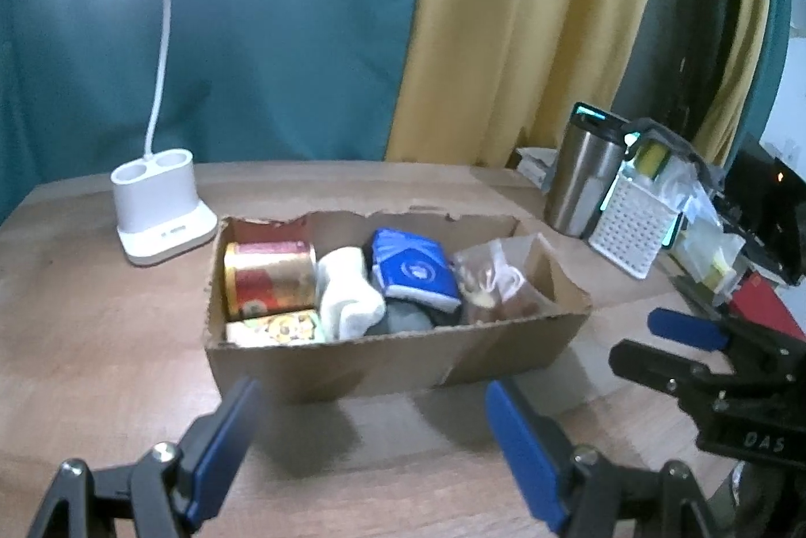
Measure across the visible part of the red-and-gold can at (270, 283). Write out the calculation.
True span: about 4.9 cm
Opposite edges: (269, 242), (271, 314)
Span in the image = sqrt((271 - 269)^2 + (314 - 242)^2) = 72 px
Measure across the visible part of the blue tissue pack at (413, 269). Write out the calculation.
True span: about 6.1 cm
Opposite edges: (372, 259), (454, 279)
Span in the image = sqrt((454 - 372)^2 + (279 - 259)^2) = 84 px
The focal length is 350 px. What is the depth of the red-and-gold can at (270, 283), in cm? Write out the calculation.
Depth = focal length * true span / span in the image = 350 * 4.9 / 72 = 23.8 cm
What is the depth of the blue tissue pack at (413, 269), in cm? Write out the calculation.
Depth = focal length * true span / span in the image = 350 * 6.1 / 84 = 25.4 cm
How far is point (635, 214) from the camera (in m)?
0.348
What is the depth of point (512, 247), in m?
0.244
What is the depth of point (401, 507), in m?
0.174
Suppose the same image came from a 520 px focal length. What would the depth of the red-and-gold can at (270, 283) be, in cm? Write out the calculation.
Depth = focal length * true span / span in the image = 520 * 4.9 / 72 = 35.4 cm
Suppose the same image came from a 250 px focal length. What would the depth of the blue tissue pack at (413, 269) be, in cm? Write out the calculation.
Depth = focal length * true span / span in the image = 250 * 6.1 / 84 = 18.2 cm
